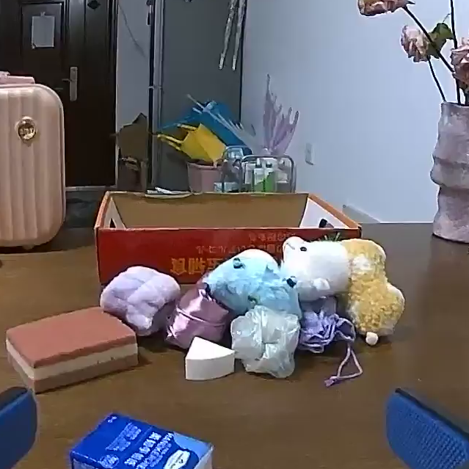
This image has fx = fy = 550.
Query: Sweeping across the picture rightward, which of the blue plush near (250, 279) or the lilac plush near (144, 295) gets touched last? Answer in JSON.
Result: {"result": "the blue plush"}
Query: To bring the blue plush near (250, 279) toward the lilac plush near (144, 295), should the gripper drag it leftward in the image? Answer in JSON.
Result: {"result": "yes"}
